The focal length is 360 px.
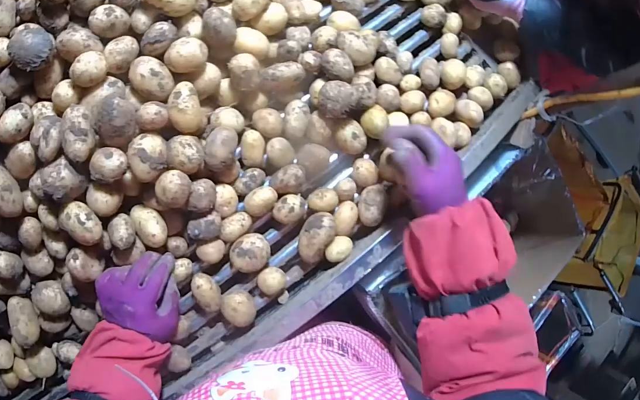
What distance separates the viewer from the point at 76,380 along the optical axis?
1.037 ft

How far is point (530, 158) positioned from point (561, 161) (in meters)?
0.30

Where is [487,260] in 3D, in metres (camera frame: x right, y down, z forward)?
(0.170, 0.063, 0.333)

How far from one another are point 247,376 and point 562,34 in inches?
23.70

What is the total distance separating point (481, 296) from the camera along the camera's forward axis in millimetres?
332

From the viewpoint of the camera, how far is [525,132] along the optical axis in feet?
1.69

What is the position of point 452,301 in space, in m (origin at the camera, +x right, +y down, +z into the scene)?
(0.137, 0.105, 0.343)

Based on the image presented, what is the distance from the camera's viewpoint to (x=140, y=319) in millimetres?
381

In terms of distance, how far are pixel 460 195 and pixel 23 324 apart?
1.932 ft

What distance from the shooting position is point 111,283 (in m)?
0.38

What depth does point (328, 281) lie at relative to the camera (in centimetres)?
46.2

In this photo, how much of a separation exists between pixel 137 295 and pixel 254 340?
16.0 centimetres

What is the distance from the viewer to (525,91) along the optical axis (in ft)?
1.70

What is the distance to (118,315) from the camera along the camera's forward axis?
375 mm

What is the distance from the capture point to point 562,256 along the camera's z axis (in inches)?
22.60

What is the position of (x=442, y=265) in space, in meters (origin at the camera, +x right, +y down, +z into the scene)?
(0.123, 0.066, 0.345)
